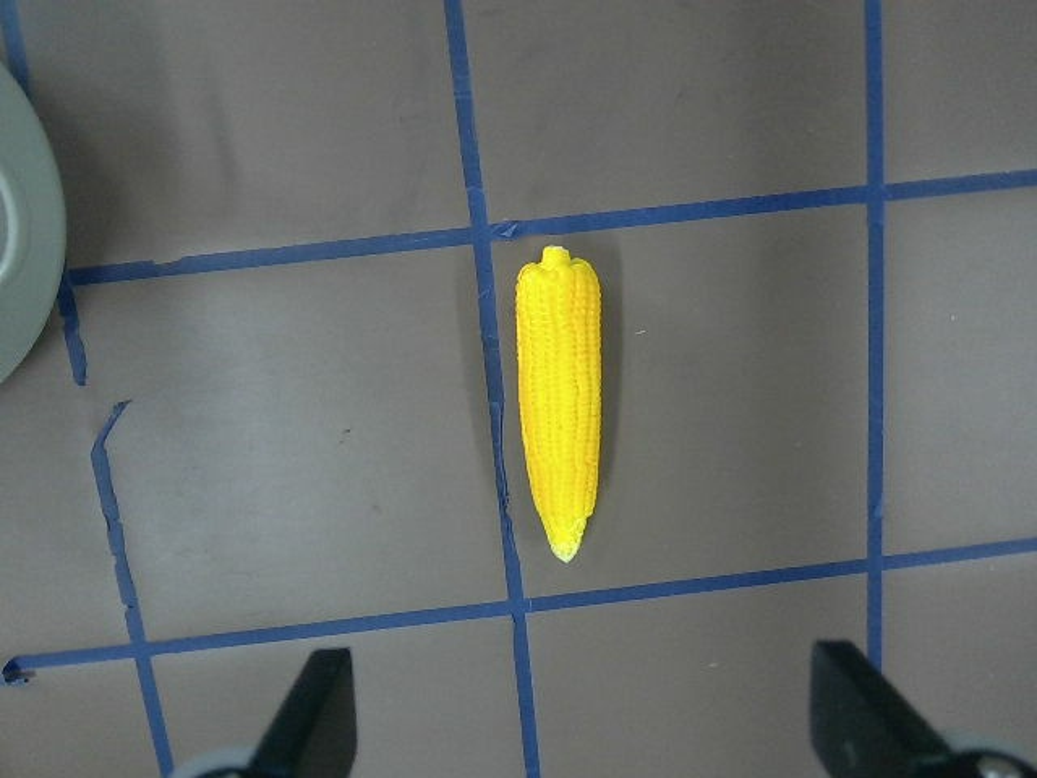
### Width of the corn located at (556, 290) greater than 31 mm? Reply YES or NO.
YES

